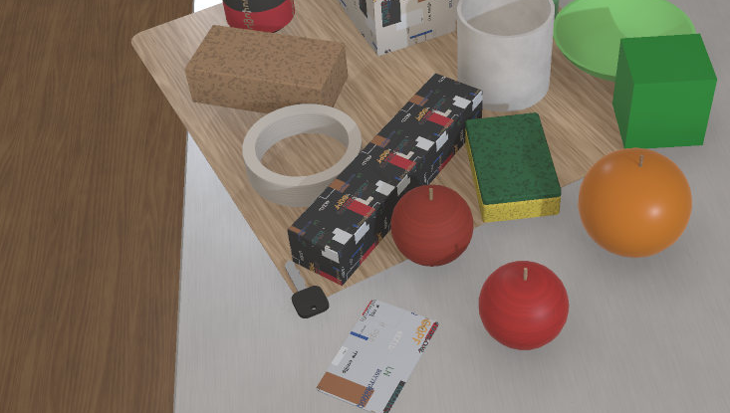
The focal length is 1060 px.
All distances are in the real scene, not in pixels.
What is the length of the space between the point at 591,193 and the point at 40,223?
46.14 inches

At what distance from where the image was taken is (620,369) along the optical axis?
71.5 cm

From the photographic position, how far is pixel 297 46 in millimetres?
918

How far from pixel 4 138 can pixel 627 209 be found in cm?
138.6

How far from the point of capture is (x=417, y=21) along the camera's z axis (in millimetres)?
954

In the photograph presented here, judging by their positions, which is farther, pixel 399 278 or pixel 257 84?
pixel 257 84

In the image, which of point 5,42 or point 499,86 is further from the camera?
point 5,42

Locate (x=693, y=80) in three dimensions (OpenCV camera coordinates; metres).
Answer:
(0.251, -0.097, 0.807)

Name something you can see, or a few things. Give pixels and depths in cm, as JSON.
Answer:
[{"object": "sponge", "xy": [512, 167], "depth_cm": 81.6}, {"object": "key", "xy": [306, 295], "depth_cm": 77.4}, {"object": "box", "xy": [383, 179], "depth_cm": 80.1}, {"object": "bowl", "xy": [609, 21], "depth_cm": 96.2}]

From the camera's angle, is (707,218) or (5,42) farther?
(5,42)

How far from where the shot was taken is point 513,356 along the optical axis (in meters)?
0.729

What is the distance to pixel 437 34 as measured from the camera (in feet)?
3.195

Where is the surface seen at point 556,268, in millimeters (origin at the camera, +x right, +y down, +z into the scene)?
(141, 46, 780)

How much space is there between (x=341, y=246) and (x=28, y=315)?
37.69 inches

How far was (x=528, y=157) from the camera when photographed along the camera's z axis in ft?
2.697

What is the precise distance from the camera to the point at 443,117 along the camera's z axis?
0.844 metres

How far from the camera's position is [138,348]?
59.86 inches

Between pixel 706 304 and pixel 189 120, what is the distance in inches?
17.82
